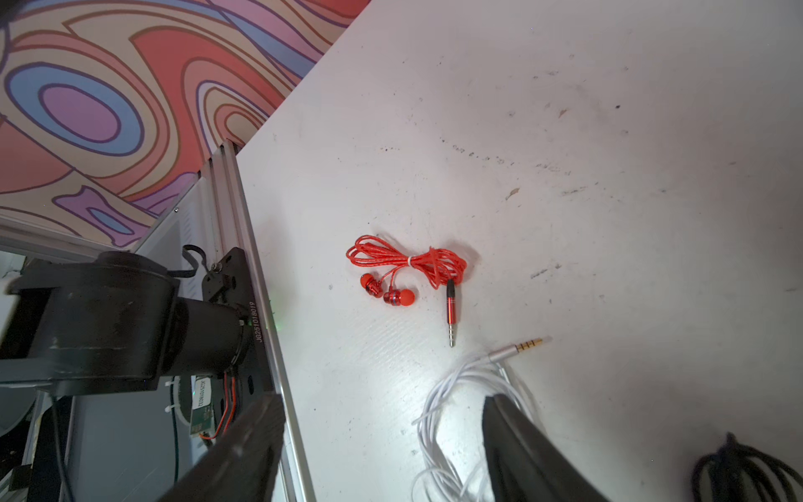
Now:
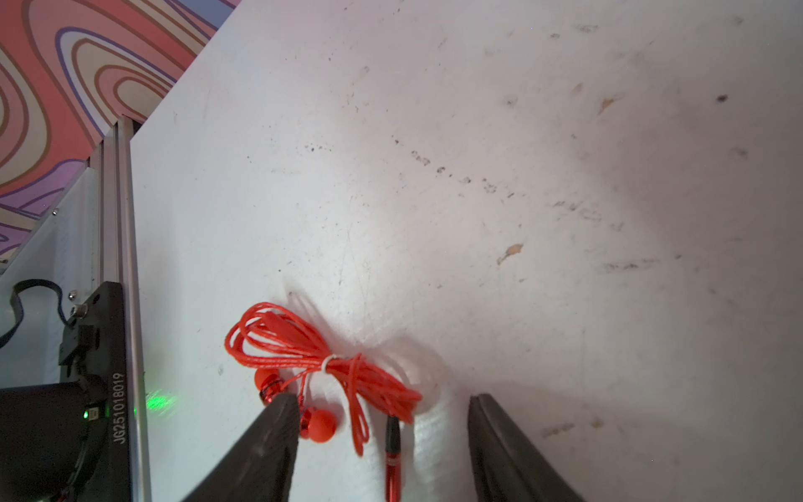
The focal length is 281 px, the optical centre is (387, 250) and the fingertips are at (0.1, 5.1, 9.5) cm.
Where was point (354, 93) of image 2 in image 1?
[413, 114]
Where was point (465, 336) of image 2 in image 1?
[488, 239]
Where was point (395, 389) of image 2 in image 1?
[454, 260]
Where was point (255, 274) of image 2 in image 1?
[351, 227]
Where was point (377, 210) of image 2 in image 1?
[432, 180]
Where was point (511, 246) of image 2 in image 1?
[513, 190]
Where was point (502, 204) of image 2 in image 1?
[508, 169]
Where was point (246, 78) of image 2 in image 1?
[332, 110]
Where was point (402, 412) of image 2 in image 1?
[457, 272]
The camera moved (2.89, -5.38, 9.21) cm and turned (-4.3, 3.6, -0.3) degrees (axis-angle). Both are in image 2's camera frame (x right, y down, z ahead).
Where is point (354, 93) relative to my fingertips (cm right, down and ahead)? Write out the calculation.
Same point in image 1: (413, 114)
Lens distortion: small
Without the rotation = (413, 114) rotated by (4.3, -3.6, 0.3) degrees = (397, 88)
Shift in x = 397 − 354 = 43 px
Pixels from centre = 397 − 387 = 10 px
Depth = (focal length × move right − pixels from centre × move ahead) ÷ shift = (281 × 2.89 − 10 × 9.21) ÷ 43 = (812.09 − 92.1) ÷ 43 = 719.99 ÷ 43 = 16.7 cm
Right of the camera ≈ -2.0 cm
Down from the camera ≈ -8.7 cm
From the fingertips = (right, down, depth) − fingertips = (-2.0, -8.7, 16.7) − (0.1, 5.1, 9.5) = (-2.1, -13.8, 7.2) cm
If I closed now, would that point be between the fingertips? no
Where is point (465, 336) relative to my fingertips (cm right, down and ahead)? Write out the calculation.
Same point in image 1: (488, 239)
Lens distortion: small
Without the rotation = (488, 239) rotated by (4.3, -3.6, 0.3) degrees = (469, 219)
Shift in y = 219 − 336 = -117 px
Pixels from centre = 219 − 250 = -31 px
Depth = (focal length × move down − pixels from centre × move ahead) ÷ shift = (281 × (-5.38) − (-31) × 9.21) ÷ (-117) = (-1511.78 − (-285.51)) ÷ (-117) = -1226.27 ÷ (-117) = 10.5 cm
Right of the camera ≈ 2.9 cm
Down from the camera ≈ 3.0 cm
From the fingertips = (right, down, depth) − fingertips = (2.9, 3.0, 10.5) − (0.1, 5.1, 9.5) = (2.8, -2.1, 1.0) cm
If I closed now, would that point be between the fingertips? no
